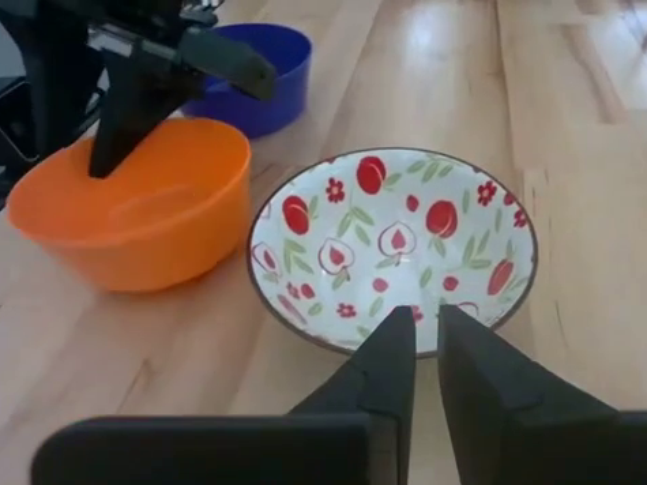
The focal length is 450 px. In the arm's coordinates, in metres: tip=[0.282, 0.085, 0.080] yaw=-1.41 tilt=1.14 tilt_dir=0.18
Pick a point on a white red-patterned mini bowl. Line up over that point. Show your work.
White red-patterned mini bowl: at (394, 245)
Spot straight below the gripper: (422, 463)
Offset right in the picture ~ -0.010 m
Offset up in the picture ~ 0.104 m
Picture right, in the arm's axes = (cos(yaw), sin(yaw)) = (cos(-1.41), sin(-1.41)) = (0.160, -0.987)
Picture up, in the arm's axes = (-sin(yaw), cos(yaw)) = (0.987, 0.160)
Move = offset right * picture right + offset up * picture up = -0.010 * (0.160, -0.987) + 0.104 * (0.987, 0.160) = (0.101, 0.027) m
Goal = tip + move = (0.282, 0.085) + (0.101, 0.027) = (0.383, 0.112) m
Length of the move = sqrt(0.101**2 + 0.027**2) = 0.105 m
Lined up already (within 0.02 m)? 0.105 >= 0.02, so no
